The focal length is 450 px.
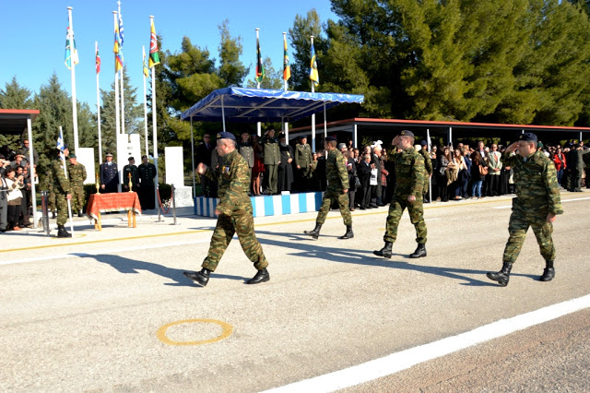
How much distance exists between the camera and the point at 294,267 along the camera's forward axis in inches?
267

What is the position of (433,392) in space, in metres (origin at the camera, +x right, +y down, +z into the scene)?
(0.96, 1.35, 3.12)

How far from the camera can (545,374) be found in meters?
3.36

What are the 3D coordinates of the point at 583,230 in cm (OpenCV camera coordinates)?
(603, 70, 948)

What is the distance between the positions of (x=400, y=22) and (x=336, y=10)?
5.42 metres

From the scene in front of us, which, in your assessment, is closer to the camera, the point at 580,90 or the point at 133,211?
the point at 133,211

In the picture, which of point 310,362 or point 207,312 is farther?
point 207,312

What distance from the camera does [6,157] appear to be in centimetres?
1495

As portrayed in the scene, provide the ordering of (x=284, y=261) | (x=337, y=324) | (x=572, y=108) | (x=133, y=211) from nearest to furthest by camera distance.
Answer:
(x=337, y=324) → (x=284, y=261) → (x=133, y=211) → (x=572, y=108)

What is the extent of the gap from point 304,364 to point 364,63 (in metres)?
30.3

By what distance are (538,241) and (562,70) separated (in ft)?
132

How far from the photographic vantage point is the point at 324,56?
3178 centimetres

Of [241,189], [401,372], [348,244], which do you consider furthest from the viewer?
[348,244]

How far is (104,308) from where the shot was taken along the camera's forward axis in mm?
5074

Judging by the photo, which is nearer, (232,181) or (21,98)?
(232,181)

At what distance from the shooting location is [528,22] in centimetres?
3756

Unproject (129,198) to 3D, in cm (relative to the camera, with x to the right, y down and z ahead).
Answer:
(-429, 6, 1174)

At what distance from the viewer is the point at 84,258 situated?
7.78 m

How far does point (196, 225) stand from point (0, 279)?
546 centimetres

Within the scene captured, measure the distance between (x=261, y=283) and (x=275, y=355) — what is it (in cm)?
222

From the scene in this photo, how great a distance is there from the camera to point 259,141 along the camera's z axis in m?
14.7

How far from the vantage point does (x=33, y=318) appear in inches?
189

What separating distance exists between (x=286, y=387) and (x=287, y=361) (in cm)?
45
